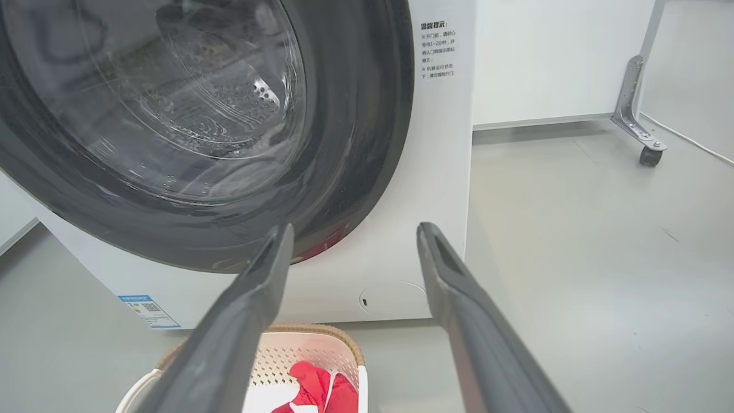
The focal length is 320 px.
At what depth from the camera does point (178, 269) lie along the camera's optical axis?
1.537ft

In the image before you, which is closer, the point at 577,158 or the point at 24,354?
the point at 24,354

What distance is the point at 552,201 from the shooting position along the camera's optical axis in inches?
29.66

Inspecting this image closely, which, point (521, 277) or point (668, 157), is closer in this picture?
point (521, 277)

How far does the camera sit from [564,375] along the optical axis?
1.417ft

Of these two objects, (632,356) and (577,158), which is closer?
(632,356)

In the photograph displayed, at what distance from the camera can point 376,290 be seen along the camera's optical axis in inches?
18.86

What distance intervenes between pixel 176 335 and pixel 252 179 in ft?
1.42

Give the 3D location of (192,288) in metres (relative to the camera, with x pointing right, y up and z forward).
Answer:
(-0.279, -0.130, 0.493)

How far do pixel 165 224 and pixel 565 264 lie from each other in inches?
26.58

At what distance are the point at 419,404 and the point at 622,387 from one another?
27.9cm

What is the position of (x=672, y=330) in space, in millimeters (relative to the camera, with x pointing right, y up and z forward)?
(469, -189, 454)

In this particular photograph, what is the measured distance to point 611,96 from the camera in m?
0.87

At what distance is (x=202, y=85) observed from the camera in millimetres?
365

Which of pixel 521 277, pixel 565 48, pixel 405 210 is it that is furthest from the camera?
pixel 565 48

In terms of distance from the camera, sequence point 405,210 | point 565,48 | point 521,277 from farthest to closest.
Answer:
point 565,48
point 521,277
point 405,210

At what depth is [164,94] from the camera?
37.1cm

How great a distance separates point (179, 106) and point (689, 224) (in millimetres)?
927

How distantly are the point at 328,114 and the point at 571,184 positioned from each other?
735 millimetres

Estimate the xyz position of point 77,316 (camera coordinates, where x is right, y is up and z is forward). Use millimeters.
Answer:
(-687, -260, 709)

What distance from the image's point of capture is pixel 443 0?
271 millimetres

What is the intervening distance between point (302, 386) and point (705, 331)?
605mm

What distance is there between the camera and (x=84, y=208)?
39.5 centimetres
